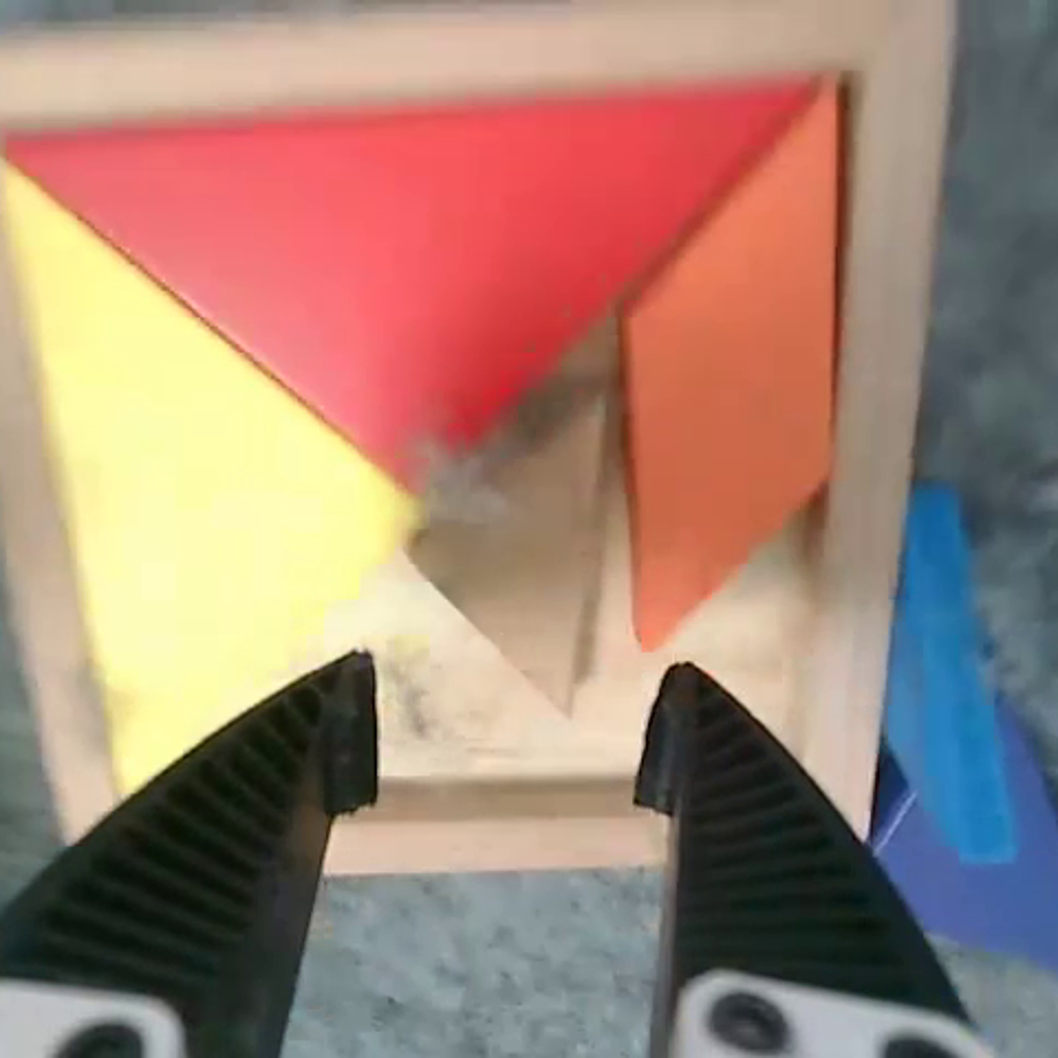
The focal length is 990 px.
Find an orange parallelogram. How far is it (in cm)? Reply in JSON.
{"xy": [730, 378], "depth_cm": 12.8}
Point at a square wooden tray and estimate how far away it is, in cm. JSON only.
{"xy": [907, 331], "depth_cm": 12.5}
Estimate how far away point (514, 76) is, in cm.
11.7
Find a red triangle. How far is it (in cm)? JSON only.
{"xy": [408, 241], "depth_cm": 12.5}
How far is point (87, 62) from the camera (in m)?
0.121
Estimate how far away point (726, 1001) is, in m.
0.074
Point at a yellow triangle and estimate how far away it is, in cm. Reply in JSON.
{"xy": [188, 486], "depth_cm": 14.0}
